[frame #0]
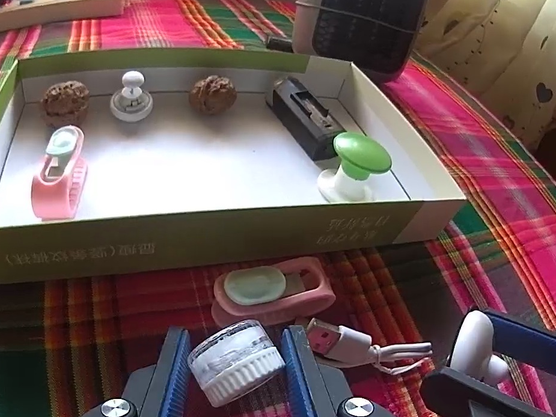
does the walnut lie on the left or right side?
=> left
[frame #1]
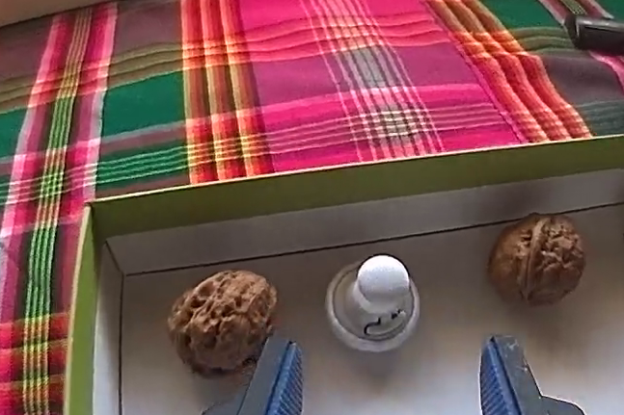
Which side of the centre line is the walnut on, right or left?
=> right
